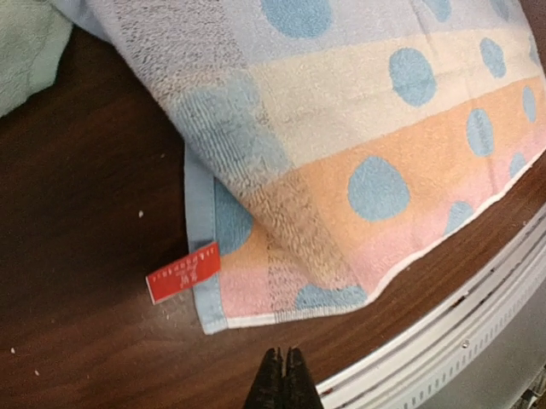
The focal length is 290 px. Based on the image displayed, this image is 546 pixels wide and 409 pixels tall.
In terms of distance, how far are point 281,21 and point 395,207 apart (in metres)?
0.141

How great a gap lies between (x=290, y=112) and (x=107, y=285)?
14.1cm

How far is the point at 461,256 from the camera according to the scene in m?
0.223

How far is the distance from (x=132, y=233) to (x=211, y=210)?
0.147ft

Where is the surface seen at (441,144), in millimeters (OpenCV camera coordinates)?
(124, -53, 193)

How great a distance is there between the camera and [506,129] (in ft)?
0.727

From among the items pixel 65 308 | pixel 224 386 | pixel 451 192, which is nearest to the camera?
pixel 65 308

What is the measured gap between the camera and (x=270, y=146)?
150 mm

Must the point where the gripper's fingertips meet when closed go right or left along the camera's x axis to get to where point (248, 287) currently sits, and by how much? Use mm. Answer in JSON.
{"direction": "left", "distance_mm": 19}

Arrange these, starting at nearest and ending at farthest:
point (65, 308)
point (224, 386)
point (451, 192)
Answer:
point (65, 308) < point (224, 386) < point (451, 192)

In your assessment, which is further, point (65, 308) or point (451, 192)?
point (451, 192)

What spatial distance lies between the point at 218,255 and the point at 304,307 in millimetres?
63

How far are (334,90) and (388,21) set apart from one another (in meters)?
0.077

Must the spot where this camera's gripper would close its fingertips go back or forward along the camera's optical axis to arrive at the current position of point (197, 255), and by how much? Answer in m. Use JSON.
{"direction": "forward", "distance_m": 0.050}

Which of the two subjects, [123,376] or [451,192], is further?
[451,192]

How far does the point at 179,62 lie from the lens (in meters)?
0.126

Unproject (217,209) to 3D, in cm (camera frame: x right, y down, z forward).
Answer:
(-3.3, -0.2, 15.1)

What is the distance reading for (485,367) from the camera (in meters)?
0.290

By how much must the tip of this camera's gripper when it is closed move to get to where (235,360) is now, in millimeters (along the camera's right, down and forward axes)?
(-30, 44, 77)

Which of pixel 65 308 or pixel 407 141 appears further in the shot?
pixel 407 141

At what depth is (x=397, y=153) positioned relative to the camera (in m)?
0.181

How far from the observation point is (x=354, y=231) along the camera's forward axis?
17.7 centimetres

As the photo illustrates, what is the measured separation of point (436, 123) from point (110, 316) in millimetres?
257

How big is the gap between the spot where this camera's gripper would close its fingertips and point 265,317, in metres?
0.075

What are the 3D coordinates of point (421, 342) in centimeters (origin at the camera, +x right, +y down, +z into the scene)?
(13.1, 12.0, 22.5)

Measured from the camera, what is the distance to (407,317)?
21.2cm

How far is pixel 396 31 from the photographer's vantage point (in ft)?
0.545
